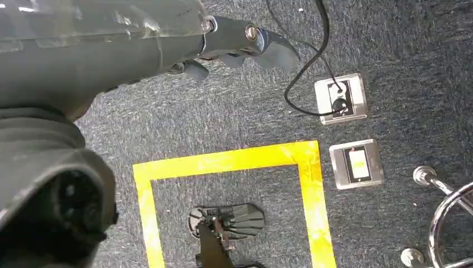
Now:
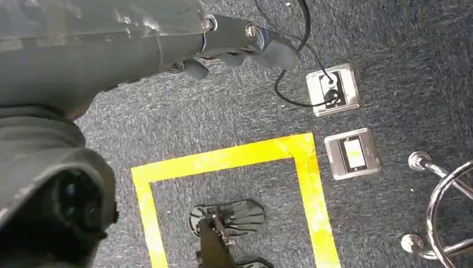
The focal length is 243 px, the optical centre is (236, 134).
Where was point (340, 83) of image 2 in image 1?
[349, 92]
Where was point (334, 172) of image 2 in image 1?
[337, 182]
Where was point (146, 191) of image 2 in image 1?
[147, 189]
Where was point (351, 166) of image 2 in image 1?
[355, 176]
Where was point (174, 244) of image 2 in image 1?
[172, 243]
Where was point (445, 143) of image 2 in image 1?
[451, 159]
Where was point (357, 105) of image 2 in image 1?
[365, 115]
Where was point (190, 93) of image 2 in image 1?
[196, 93]
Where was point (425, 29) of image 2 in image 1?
[438, 43]
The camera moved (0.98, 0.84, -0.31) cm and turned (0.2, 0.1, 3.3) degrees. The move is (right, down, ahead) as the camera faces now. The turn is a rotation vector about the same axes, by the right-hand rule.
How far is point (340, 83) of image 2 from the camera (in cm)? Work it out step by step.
Same point in image 1: (349, 92)
Lens distortion: small
Corrected for the turn = (349, 92) rotated by (-0.2, -0.1, -3.3) degrees = (346, 86)
Shift in x = 346 - 340 = 6 px, too small to triangulate
Depth by eye ≈ 49.8 cm
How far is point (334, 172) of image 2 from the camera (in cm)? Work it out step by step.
Same point in image 1: (337, 182)
Lens distortion: small
Corrected for the turn = (337, 182) rotated by (-0.2, -0.1, -3.3) degrees = (339, 177)
Shift in x = 339 - 334 = 5 px, too small to triangulate
Depth by eye ≈ 51.8 cm
